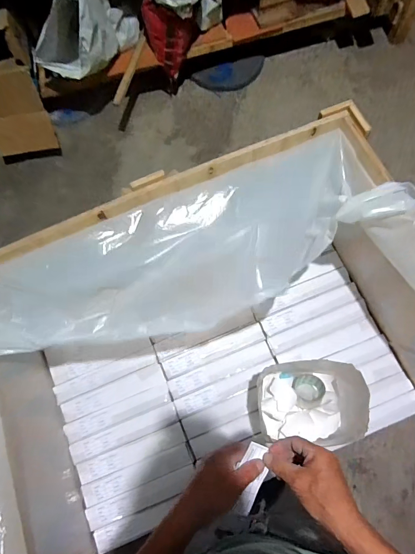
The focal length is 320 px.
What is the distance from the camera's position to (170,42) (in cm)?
174.2

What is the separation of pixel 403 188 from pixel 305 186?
0.215 meters

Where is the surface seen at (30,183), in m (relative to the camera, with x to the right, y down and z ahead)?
(-0.905, -0.433, 1.802)

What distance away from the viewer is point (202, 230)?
82.4 cm

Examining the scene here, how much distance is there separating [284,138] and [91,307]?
23.50 inches

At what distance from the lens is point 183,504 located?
33.9 centimetres

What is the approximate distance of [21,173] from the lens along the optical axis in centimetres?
180.6

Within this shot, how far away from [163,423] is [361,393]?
528 mm

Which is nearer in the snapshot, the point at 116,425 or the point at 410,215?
the point at 410,215

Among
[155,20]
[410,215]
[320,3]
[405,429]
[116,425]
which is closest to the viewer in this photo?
[410,215]

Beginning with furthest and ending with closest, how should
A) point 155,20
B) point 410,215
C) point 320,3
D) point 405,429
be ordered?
point 320,3 → point 155,20 → point 405,429 → point 410,215

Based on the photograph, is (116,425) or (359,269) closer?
(116,425)

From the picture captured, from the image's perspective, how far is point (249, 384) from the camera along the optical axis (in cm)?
88.4

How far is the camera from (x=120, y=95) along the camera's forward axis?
1764 mm

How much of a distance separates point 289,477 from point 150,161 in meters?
1.748

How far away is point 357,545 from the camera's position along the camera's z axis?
0.292 m

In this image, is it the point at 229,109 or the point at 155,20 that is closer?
the point at 155,20

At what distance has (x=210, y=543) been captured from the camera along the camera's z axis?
1.245ft

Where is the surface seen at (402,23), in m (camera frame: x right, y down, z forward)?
(1.035, -1.277, 2.020)

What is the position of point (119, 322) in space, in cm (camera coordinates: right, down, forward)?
(-21.2, 12.3, 77.0)

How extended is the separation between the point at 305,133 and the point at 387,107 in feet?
4.659

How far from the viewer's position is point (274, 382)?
82.6 centimetres

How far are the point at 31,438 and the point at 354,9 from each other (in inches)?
93.03
